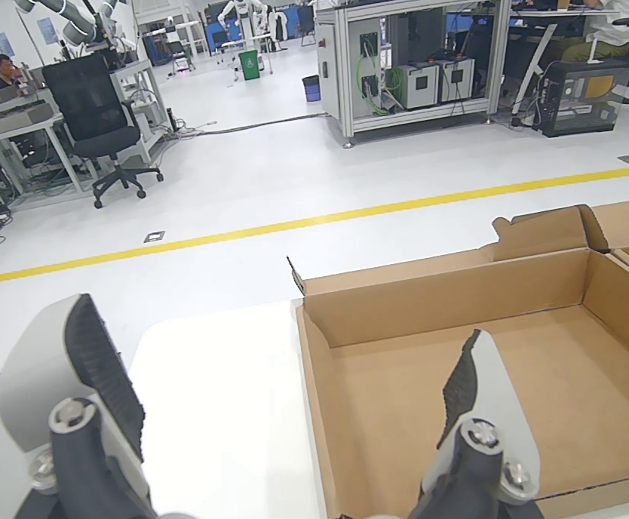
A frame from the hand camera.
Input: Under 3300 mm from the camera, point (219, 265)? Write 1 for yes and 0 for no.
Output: 1
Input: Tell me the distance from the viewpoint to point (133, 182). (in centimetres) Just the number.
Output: 312.0
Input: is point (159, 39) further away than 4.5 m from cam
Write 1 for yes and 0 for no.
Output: 1
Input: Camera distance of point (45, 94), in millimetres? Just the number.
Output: 3100
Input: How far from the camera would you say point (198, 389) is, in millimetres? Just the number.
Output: 382
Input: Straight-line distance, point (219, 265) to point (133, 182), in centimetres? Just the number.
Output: 171.8
